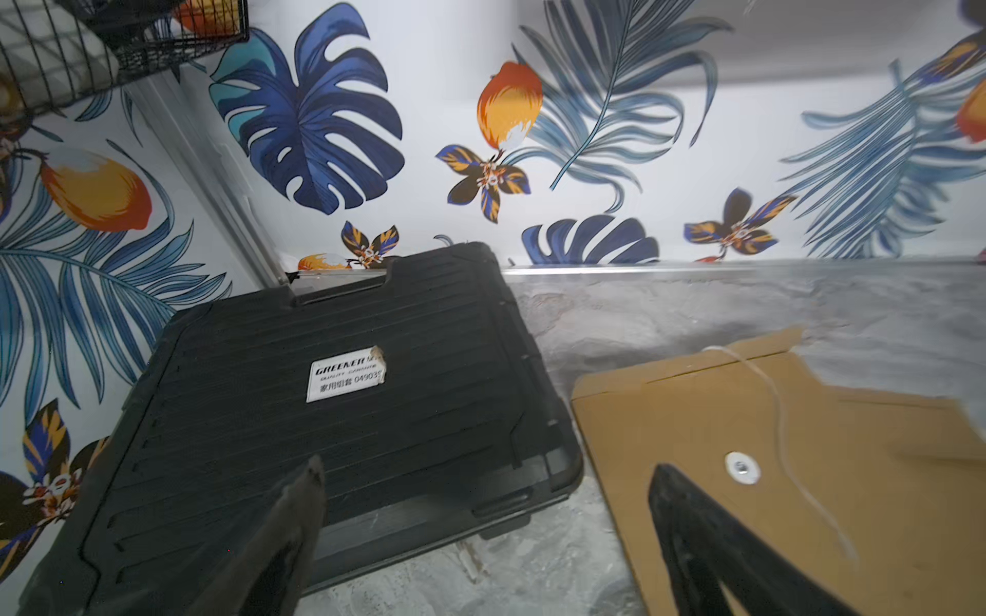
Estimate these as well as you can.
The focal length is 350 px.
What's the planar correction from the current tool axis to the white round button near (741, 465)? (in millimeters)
right by 224 mm / down by 176 mm
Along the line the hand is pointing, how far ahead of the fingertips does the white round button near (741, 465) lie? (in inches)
~5.6 in
